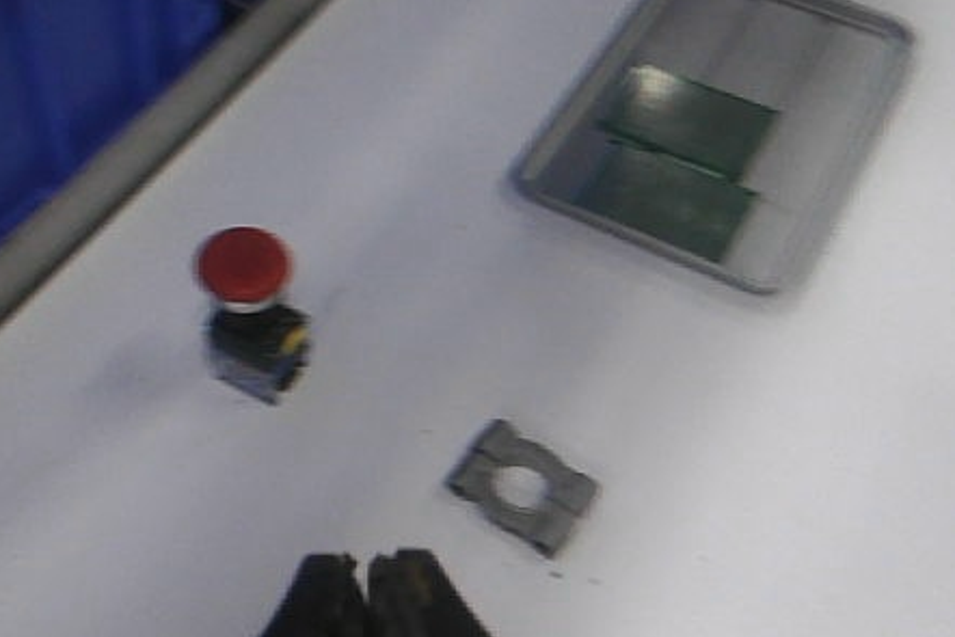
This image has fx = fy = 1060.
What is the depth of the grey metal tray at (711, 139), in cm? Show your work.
Real size ≈ 15.5 cm
Opposite edges: (600, 55), (852, 175)
Apparent size = √((852 - 600)² + (175 - 55)²) = 279 px
Distance from the camera = focal length · real size / apparent size = 1060 · 15.5 / 279 = 58.9 cm
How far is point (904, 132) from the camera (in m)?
0.60
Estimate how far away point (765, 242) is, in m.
0.55
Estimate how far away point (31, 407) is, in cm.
46.7
